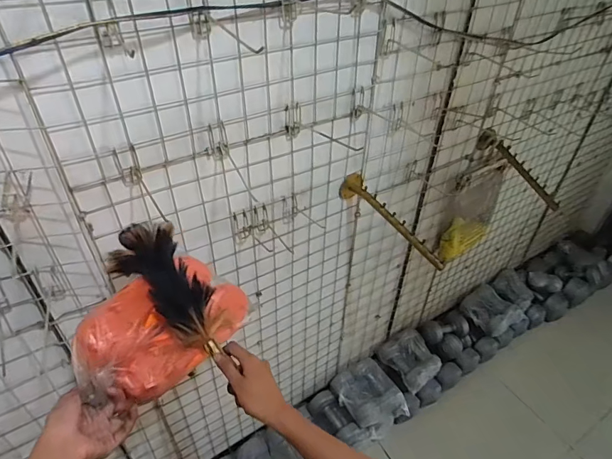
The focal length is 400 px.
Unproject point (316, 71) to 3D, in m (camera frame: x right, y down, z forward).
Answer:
(0.020, -0.292, 0.748)

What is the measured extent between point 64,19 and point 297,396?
1275 mm

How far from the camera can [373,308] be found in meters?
1.406

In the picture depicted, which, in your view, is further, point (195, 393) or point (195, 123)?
point (195, 393)

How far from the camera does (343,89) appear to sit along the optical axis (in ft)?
2.639

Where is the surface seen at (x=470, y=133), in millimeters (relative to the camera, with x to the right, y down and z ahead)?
(459, -268, 1119)

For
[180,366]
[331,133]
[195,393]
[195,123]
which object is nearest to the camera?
[180,366]

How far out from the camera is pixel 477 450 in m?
1.671

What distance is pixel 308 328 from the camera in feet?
4.071

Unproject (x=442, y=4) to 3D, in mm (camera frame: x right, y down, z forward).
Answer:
(279, -459, 823)

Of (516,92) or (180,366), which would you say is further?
(516,92)

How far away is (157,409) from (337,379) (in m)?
0.660

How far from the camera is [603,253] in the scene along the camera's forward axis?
2.069 metres

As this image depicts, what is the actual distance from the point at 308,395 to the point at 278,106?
109.2 cm

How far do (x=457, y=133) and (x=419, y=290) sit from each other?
2.187 feet

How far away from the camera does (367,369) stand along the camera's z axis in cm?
152.8

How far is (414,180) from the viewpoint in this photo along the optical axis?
110.3 cm

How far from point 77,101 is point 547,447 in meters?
1.863

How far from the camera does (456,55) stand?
928mm

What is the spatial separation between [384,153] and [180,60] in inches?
21.18

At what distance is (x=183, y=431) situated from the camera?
1174mm

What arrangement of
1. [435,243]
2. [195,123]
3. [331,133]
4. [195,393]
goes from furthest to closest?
1. [435,243]
2. [195,393]
3. [331,133]
4. [195,123]

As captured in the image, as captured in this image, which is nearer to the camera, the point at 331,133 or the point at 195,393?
the point at 331,133
